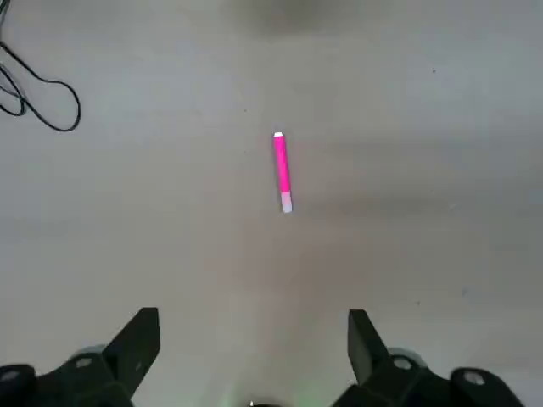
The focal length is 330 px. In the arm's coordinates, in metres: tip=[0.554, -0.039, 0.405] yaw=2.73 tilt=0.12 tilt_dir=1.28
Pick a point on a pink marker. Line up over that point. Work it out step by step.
Pink marker: pixel (282, 171)
Going straight down, the gripper lands at: (268, 180)
Offset right in the image ~ 0.022 m
Offset up in the image ~ 0.015 m
Image right, in the arm's axes = (cos(yaw), sin(yaw)) = (cos(2.73), sin(2.73)) = (-0.916, 0.400)
Image up, in the arm's axes = (-sin(yaw), cos(yaw)) = (-0.400, -0.916)
Move = offset right * image right + offset up * image up = 0.022 * (-0.916, 0.400) + 0.015 * (-0.400, -0.916) = (-0.026, -0.005) m
Goal = tip + move = (0.554, -0.039) + (-0.026, -0.005) = (0.528, -0.044) m
Distance to move = sqrt((-0.026)**2 + (-0.005)**2) = 0.026 m
Lined up before the move (within 0.02 m)? 0.026 >= 0.02, so no
